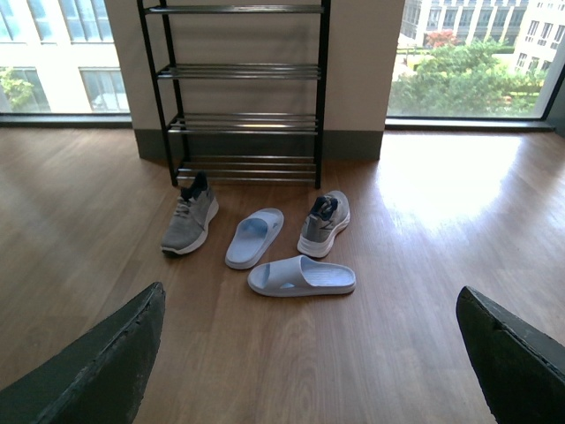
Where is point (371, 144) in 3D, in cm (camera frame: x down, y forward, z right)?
(-27.5, 134.4, 33.8)

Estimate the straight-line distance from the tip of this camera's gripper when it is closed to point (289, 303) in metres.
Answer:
0.697

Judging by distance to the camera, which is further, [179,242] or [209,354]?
[179,242]

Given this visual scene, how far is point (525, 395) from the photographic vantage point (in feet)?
0.244

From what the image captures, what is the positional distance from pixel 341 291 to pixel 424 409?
282 millimetres

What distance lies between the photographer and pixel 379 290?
80.9 cm

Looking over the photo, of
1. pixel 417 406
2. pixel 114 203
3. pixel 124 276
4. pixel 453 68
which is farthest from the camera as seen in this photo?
pixel 453 68

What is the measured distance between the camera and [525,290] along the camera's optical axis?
80.7cm

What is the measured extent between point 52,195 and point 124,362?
131.6 centimetres

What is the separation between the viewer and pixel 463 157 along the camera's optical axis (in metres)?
1.410

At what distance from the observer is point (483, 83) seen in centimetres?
164.3

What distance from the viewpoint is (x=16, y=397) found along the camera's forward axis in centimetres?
6.0

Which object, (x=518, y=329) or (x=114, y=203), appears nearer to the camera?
(x=518, y=329)

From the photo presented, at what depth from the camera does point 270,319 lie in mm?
741

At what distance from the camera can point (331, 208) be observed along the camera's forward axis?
904mm

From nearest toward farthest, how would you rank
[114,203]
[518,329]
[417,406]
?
[518,329] < [417,406] < [114,203]

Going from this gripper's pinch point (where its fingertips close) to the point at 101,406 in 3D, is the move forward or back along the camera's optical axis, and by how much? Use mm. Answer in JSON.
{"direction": "back", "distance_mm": 30}

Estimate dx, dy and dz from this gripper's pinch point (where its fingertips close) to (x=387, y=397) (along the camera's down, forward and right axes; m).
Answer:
(0.293, 0.506, 0.173)

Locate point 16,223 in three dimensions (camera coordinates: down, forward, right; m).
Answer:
(0.020, 1.032, -0.790)

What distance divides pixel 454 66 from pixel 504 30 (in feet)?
0.773

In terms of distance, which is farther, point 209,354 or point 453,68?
point 453,68

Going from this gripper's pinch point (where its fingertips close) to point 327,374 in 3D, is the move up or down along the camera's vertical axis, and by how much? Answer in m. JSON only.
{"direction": "down", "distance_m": 0.269}

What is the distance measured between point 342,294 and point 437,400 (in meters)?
0.275

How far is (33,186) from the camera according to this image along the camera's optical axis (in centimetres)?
121.6

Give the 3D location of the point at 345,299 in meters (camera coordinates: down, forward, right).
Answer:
(0.185, 0.786, 0.140)

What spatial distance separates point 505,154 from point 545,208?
0.424 metres

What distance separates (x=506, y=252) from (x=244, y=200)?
2.498ft
